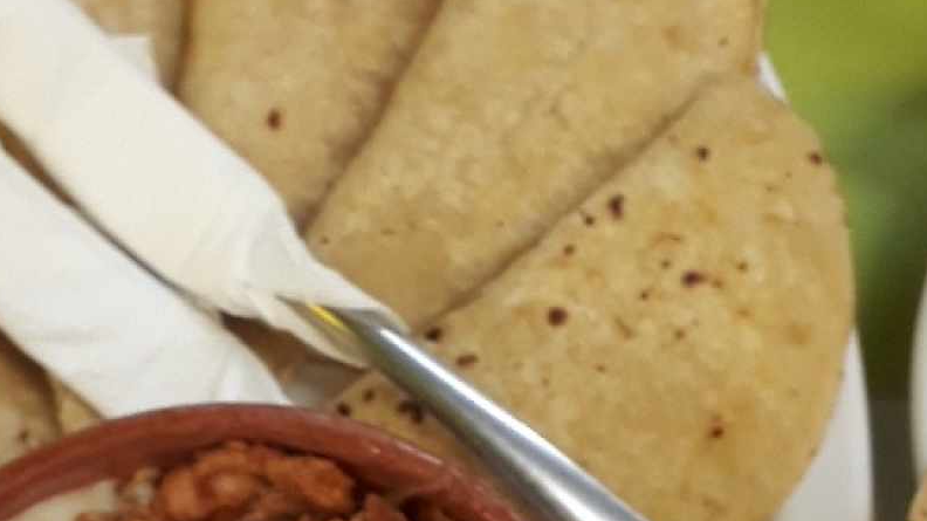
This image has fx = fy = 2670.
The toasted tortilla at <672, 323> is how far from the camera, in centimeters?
44.0
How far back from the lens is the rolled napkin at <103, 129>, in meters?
0.438
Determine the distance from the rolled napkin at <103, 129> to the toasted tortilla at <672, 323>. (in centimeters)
9.9
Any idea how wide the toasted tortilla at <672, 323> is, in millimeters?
77
